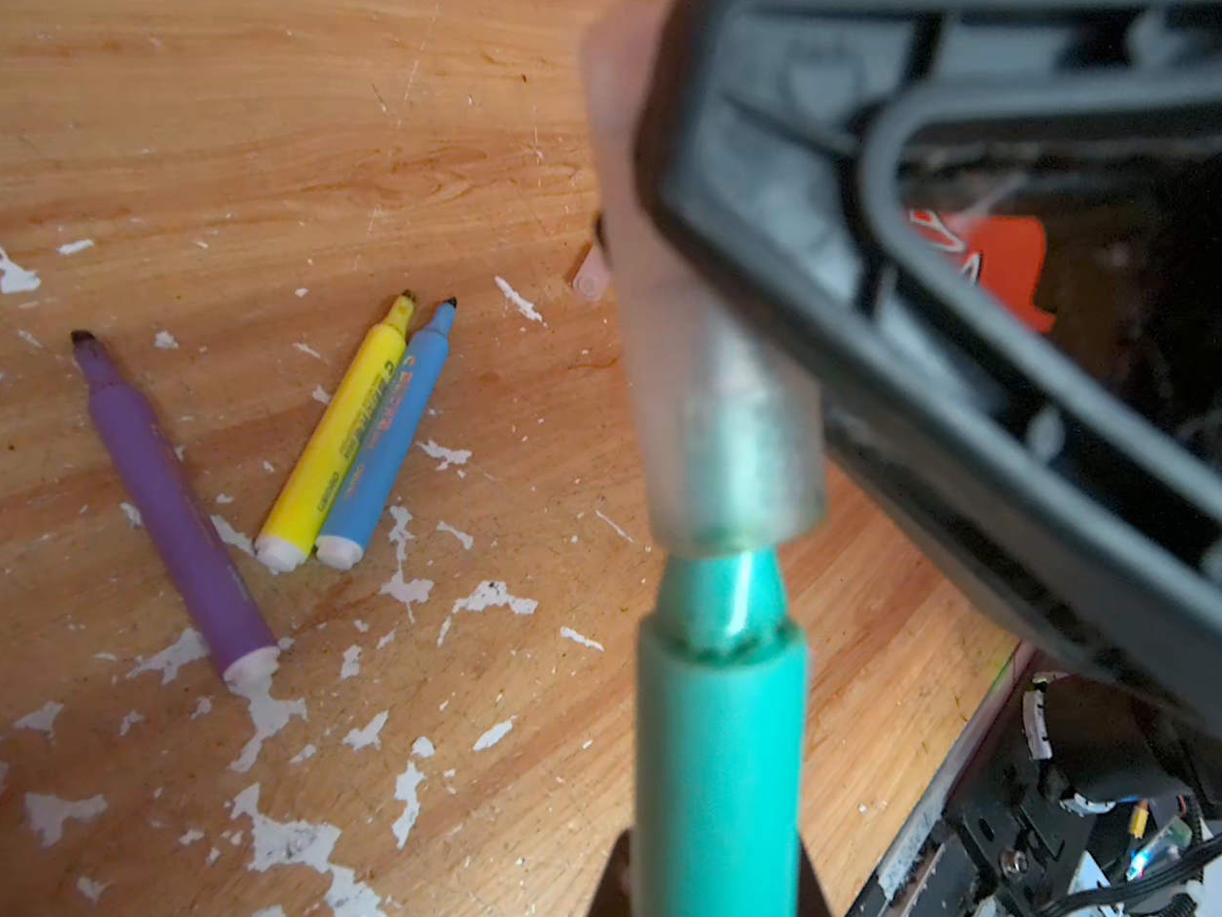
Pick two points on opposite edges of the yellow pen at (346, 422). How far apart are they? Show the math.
Actual span: about 12.0 cm
Edge pixels: (270, 570), (412, 295)
Apparent span = sqrt((412 - 270)^2 + (570 - 295)^2) = 309 px
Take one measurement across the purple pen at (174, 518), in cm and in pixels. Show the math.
Actual span: about 12.5 cm
Edge pixels: (73, 331), (263, 684)
Apparent span = sqrt((263 - 73)^2 + (684 - 331)^2) = 401 px
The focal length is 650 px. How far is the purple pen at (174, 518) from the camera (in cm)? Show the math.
Distance = focal length * actual span / apparent span = 650 * 12.5 / 401 = 20.3 cm
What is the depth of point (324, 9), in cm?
33.4
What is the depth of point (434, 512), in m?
0.254
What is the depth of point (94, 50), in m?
0.264
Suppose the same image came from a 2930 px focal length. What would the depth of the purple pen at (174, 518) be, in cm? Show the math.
Distance = focal length * actual span / apparent span = 2930 * 12.5 / 401 = 91.3 cm
